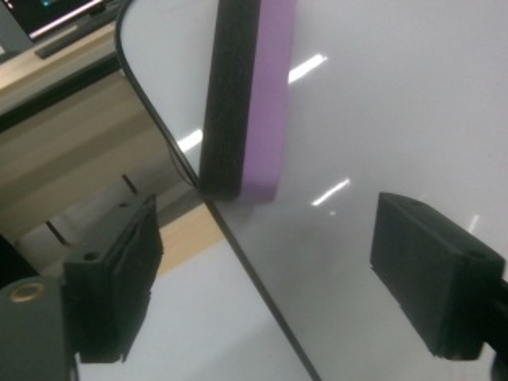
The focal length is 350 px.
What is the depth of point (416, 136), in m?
0.181
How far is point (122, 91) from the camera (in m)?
1.291
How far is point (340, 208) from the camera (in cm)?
17.6
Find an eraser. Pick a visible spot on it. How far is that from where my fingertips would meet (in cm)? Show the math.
Where the fingertips would meet: at (262, 218), depth ≈ 11.4 cm
Eraser: at (245, 98), depth ≈ 13.4 cm
Ahead = object depth − fingertip depth = 13.4 − 11.4 = 2.0 cm
Right of the fingertips ≈ -0.4 cm
Down from the fingertips ≈ -4.4 cm
Total distance = √(ahead² + right² + down²) = √(2.0² + (-0.4)² + (-4.4)²) = 4.8 cm
